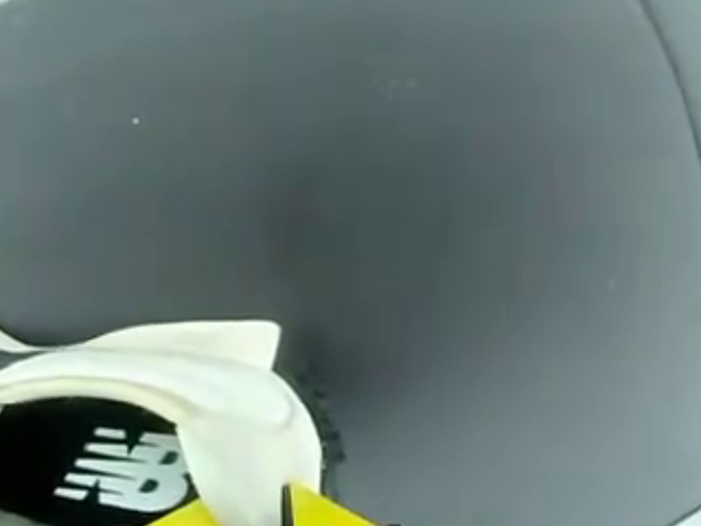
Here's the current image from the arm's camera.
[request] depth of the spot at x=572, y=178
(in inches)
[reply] 8.2in
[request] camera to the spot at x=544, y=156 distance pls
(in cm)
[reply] 20.7cm
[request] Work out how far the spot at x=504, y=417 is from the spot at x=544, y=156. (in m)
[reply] 0.123m
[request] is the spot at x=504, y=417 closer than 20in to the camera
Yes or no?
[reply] Yes
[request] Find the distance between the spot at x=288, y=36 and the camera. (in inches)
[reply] 7.8in
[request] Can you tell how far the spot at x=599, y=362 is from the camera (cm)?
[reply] 20.5cm
